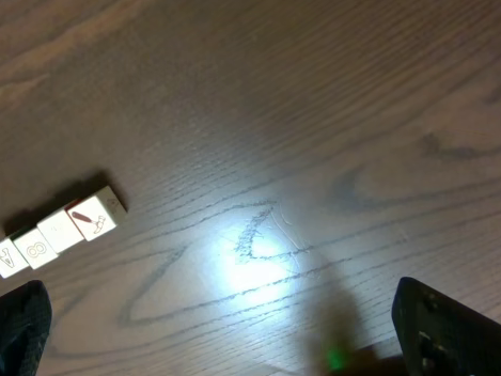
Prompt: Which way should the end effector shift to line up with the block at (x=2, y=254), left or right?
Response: left

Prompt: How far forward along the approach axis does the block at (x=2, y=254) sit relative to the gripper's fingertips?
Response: ~6.6in

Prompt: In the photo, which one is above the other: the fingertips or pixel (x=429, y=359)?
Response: the fingertips

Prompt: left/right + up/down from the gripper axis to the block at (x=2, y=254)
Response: left 7.2in, down 4.2in

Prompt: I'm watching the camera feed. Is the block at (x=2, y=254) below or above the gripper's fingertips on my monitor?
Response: above

